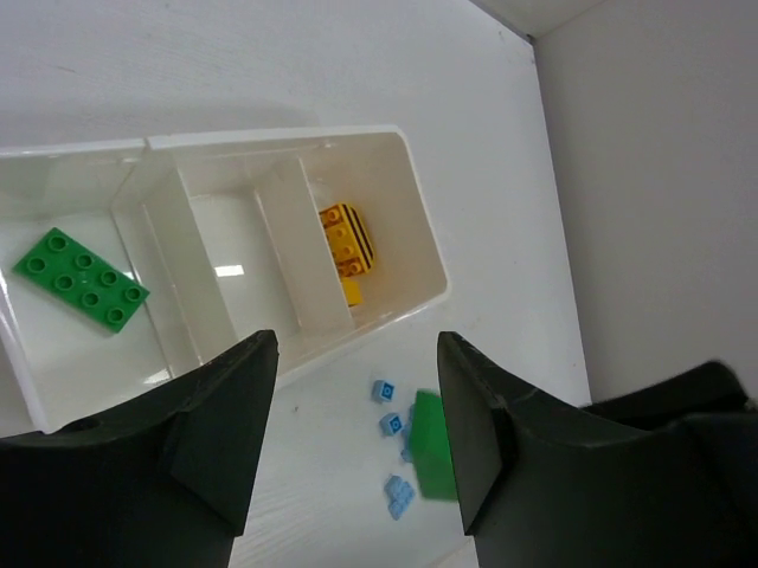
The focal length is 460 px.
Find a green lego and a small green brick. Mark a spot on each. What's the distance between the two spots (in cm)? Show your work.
Green lego: at (430, 446), depth ≈ 45.1 cm
Small green brick: at (59, 265), depth ≈ 25.8 cm
Gap in the image plane ≈ 28.3 cm
Depth gap = 45.1 − 25.8 = 19.3 cm
Distance = √(gap in the image plane² + depth gap²) = √(28.3² + 19.3²) = 34.3 cm
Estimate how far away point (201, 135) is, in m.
0.243
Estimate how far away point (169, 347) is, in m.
0.303
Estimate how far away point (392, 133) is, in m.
0.353
